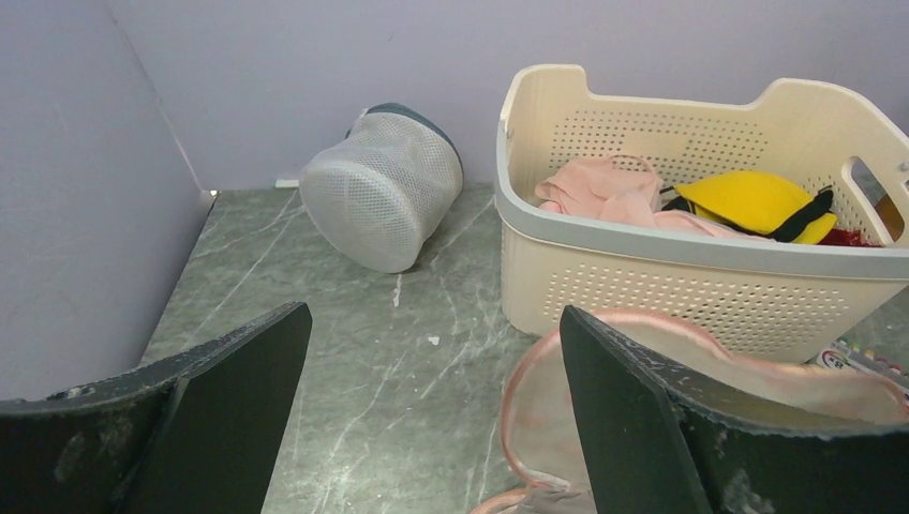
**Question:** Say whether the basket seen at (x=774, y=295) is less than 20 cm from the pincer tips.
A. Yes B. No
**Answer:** B

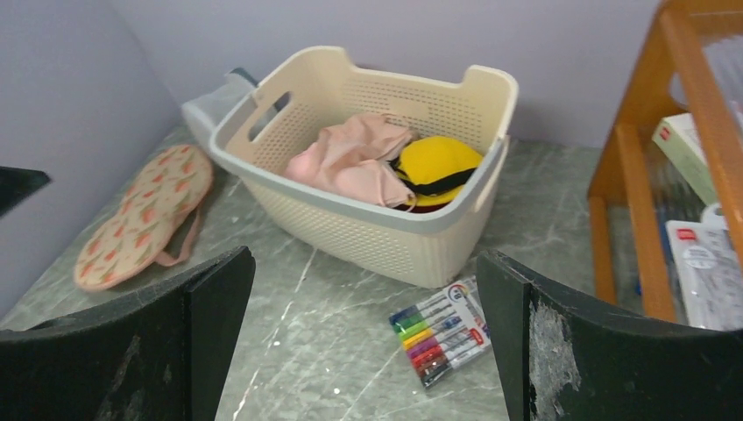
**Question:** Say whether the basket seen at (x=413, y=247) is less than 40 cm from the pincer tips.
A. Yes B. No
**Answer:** A

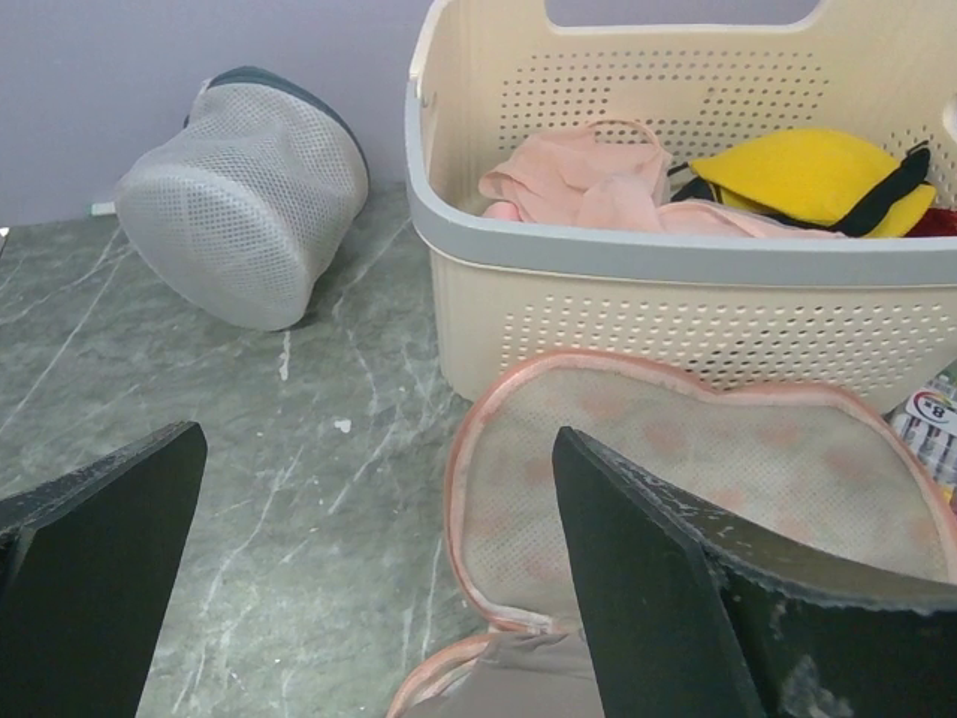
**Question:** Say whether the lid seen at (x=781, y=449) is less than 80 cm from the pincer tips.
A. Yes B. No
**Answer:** A

